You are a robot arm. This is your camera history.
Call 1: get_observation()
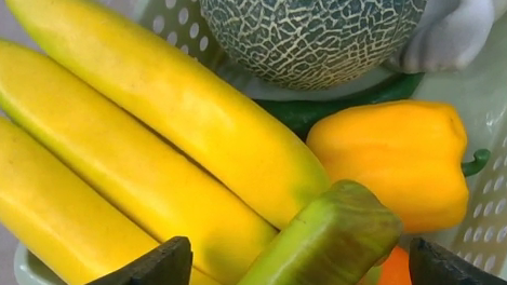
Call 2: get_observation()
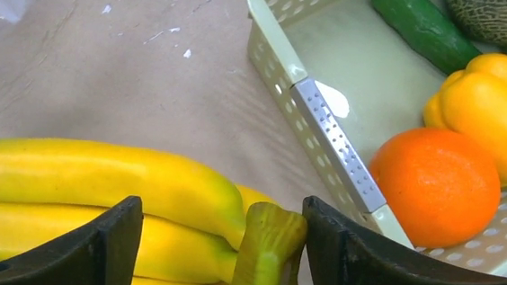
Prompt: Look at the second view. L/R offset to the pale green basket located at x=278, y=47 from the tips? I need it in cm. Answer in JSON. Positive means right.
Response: {"right_cm": 3.0}

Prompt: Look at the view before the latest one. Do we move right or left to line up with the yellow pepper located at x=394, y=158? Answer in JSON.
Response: {"result": "right"}

